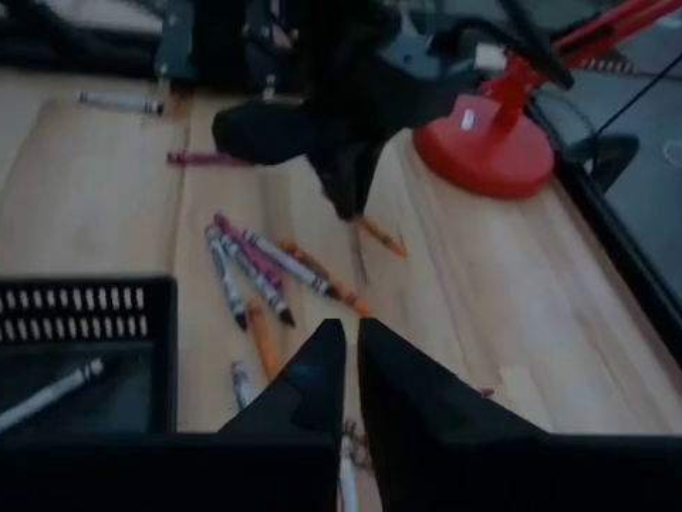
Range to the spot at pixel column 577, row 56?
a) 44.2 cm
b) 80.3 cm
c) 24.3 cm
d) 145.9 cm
a)

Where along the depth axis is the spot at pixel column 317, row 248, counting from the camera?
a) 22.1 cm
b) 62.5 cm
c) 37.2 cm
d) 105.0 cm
c)

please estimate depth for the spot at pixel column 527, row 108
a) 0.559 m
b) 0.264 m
a)

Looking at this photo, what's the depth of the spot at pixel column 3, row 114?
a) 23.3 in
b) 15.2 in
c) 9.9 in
b)

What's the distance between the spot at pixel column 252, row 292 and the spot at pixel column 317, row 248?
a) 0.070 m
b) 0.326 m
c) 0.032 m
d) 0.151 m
a)

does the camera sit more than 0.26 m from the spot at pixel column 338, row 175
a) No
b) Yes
b)

